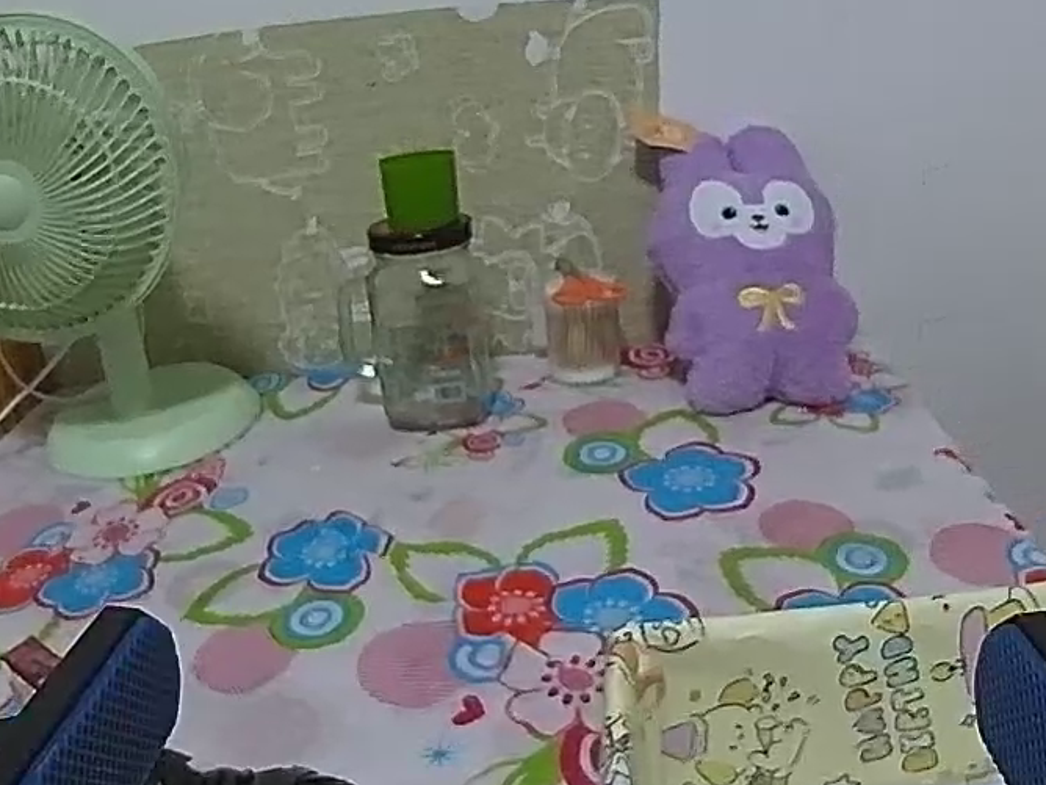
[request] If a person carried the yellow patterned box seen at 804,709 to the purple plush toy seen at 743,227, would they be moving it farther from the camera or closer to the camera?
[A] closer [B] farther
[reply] [B] farther
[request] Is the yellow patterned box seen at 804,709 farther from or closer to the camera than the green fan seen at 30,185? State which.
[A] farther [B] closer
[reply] [B] closer
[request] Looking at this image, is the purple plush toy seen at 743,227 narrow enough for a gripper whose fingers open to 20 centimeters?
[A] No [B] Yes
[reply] [B] Yes
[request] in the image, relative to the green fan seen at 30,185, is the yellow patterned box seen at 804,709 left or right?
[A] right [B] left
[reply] [A] right
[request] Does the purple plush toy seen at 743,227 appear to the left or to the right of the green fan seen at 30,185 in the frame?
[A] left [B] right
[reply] [B] right
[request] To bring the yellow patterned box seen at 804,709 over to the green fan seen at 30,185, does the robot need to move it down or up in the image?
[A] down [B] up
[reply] [B] up
